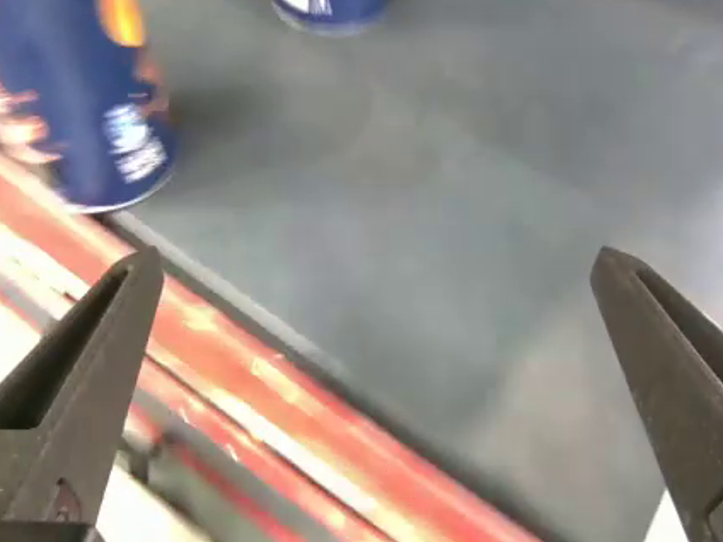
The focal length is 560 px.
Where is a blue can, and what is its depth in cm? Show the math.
Pixel: (326, 5)
Endpoints: (275, 6), (384, 6)
Apparent span = 384 - 275 = 109 px
Physical span ≈ 5.7 cm
Distance from the camera = focal length * physical span / apparent span = 560 * 5.7 / 109 = 29.3 cm
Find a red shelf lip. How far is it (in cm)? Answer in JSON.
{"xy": [413, 501], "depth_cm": 18.9}
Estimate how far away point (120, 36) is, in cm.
18.3
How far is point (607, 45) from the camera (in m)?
0.288
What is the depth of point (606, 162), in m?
0.252
